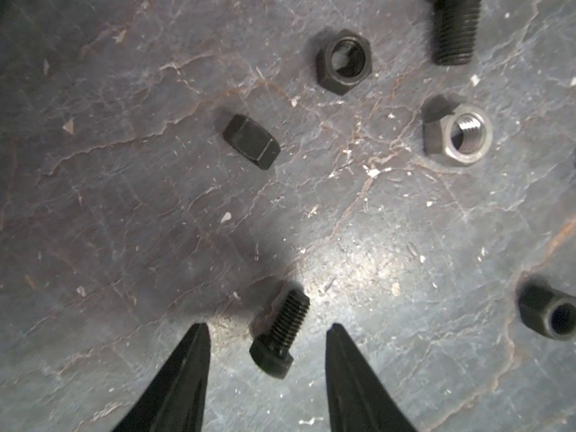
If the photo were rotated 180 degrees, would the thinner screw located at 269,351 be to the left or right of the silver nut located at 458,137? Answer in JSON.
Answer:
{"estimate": "right"}
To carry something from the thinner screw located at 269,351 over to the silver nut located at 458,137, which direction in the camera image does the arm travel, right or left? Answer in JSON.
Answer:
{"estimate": "right"}
